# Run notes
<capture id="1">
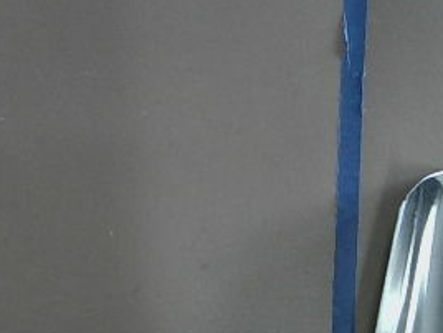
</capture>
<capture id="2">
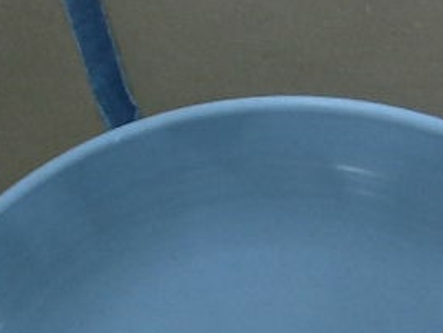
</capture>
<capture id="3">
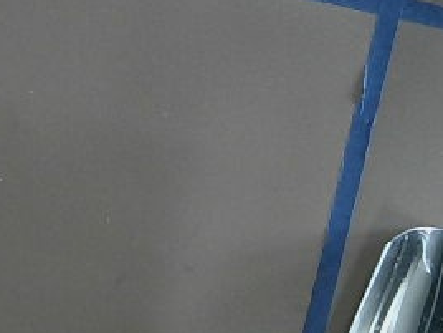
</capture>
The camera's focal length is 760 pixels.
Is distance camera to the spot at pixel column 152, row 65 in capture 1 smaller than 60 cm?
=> Yep.
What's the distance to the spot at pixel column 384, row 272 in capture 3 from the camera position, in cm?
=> Depth: 34.4 cm.
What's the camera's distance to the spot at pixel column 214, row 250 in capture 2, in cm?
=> Depth: 18.1 cm.
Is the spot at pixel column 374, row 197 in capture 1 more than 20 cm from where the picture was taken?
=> Yep.
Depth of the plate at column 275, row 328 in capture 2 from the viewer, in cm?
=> Somewhere near 17.9 cm.
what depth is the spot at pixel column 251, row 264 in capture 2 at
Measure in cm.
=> The depth is 18.1 cm.
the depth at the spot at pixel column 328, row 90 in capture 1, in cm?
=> The spot at pixel column 328, row 90 in capture 1 sits about 33.5 cm away.
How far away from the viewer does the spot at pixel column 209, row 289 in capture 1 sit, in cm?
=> The spot at pixel column 209, row 289 in capture 1 sits about 34.0 cm away.
